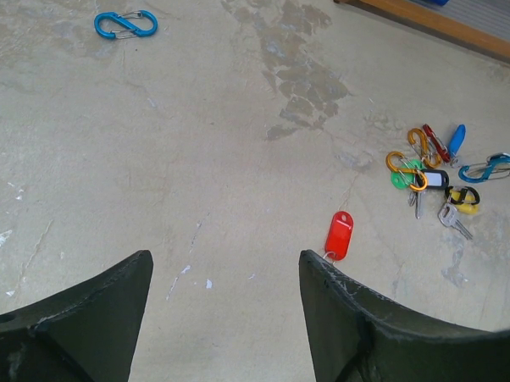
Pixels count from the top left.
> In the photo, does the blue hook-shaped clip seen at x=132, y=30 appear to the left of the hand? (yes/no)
yes
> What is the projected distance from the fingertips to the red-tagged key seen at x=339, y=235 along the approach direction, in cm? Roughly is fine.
Close to 10 cm.
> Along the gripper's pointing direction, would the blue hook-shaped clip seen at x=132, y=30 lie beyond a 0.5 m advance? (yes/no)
no
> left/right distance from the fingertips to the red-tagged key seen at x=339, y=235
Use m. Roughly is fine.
Estimate: 0.10 m right.
